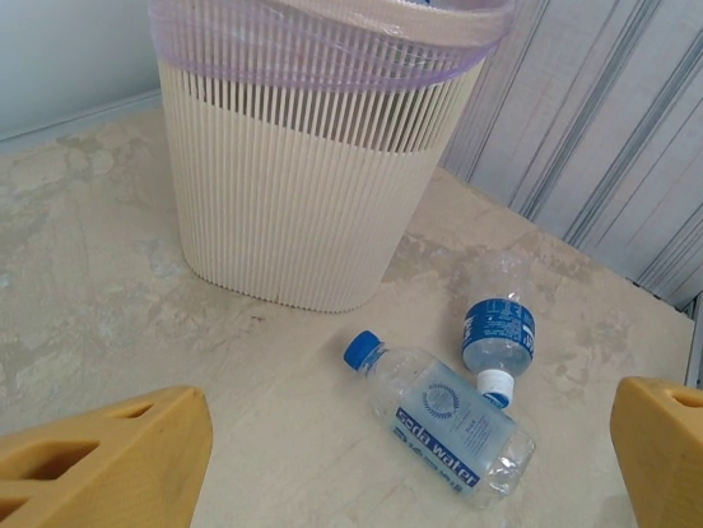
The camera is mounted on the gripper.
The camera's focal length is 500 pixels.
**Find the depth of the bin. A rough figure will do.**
About 30 centimeters

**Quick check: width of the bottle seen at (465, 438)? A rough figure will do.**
About 7 centimeters

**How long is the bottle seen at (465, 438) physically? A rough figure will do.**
About 16 centimeters

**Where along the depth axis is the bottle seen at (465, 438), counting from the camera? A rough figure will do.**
About 36 centimeters

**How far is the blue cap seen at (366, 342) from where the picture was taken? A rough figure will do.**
About 41 centimeters

